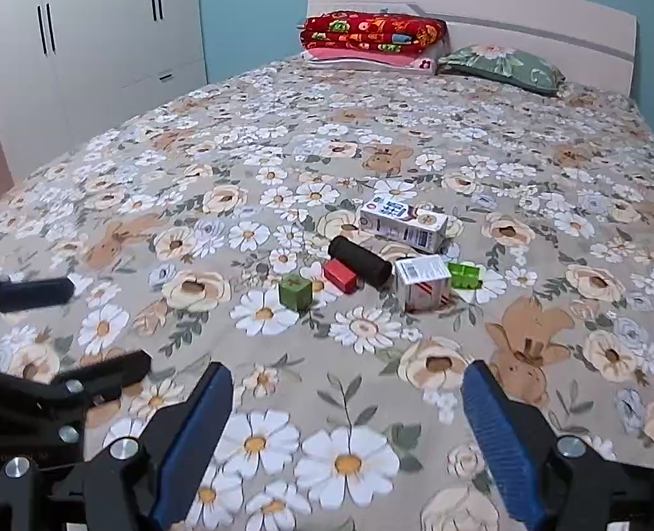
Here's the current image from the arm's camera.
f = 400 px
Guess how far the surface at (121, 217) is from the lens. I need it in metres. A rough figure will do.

0.65

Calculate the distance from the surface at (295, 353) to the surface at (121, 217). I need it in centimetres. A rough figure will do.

46

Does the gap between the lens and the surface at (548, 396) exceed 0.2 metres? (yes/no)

Yes

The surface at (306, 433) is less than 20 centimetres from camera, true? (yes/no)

No

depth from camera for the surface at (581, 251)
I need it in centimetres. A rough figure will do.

52

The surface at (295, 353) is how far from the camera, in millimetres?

404

